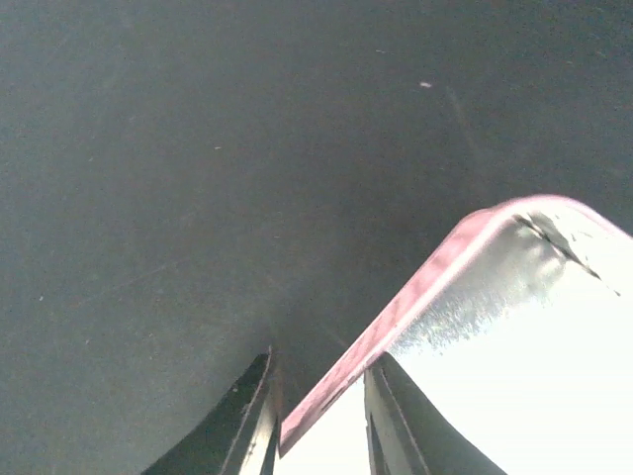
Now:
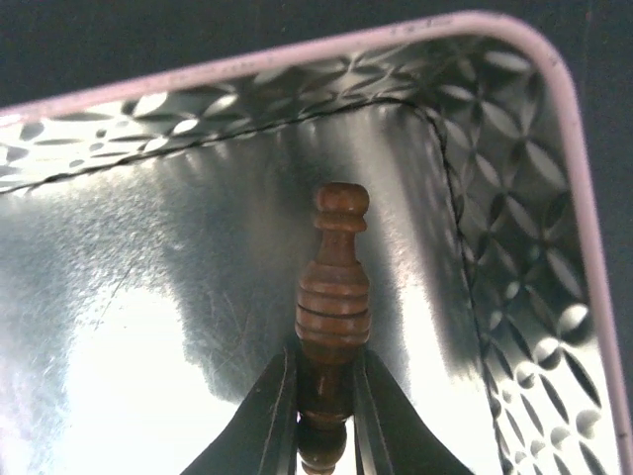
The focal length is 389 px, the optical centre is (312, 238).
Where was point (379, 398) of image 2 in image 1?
on the gripper
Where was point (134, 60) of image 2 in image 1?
[399, 249]
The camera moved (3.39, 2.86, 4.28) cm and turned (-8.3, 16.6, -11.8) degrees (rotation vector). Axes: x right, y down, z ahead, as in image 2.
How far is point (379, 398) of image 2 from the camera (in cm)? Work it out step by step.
Same point in image 1: it moves with the camera, so can't triangulate
Estimated depth ≈ 6.7 cm
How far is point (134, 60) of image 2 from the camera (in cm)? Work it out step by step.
Same point in image 1: (399, 249)
Lens distortion: small
Without the rotation = (399, 249) rotated by (8.3, -16.6, 11.8) degrees = (287, 199)
Shift in x = 287 − 134 = 153 px
Pixels from centre = 287 − 312 = -25 px
Depth = (focal length × move right − pixels from centre × move ahead) / shift = (389 × 3.39 − (-25) × 4.28) / 153 = (1318.71 − (-107)) / 153 = 1425.71 / 153 = 9.3 cm
